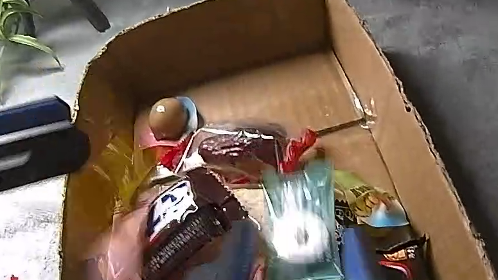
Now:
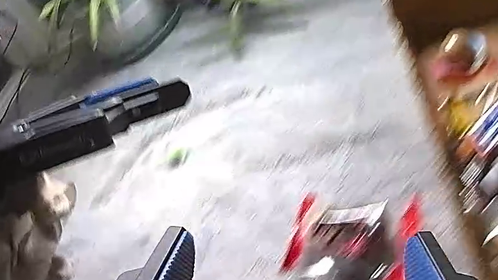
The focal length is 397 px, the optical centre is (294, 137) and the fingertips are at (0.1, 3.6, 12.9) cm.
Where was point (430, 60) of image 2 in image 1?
[142, 127]
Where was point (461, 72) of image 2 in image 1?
[170, 143]
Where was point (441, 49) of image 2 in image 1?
[150, 116]
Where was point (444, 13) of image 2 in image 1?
[176, 65]
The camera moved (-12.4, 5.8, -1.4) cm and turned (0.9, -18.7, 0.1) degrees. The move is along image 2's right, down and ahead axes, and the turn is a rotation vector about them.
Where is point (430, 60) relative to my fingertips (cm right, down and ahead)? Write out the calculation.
Match in image 1: (142, 127)
Lens distortion: too large to triangulate
Estimated depth ~ 30.1 cm
Right of the camera ~ 10.9 cm
Down from the camera ~ -6.1 cm
Offset = (right, down, depth) - fingertips = (10.9, -6.1, 30.1) - (0.1, 3.6, 12.9) = (10.8, -9.7, 17.2) cm
Would closing now pinch that exact spot? no
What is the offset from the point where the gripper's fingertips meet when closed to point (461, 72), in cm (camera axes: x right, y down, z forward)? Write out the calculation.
Match in image 1: (170, 143)
Lens distortion: too large to triangulate
Estimated depth ~ 28.0 cm
Right of the camera ~ 12.7 cm
Down from the camera ~ -4.9 cm
Offset = (right, down, depth) - fingertips = (12.7, -4.9, 28.0) - (0.1, 3.6, 12.9) = (12.6, -8.5, 15.1) cm
Would closing now pinch that exact spot? no
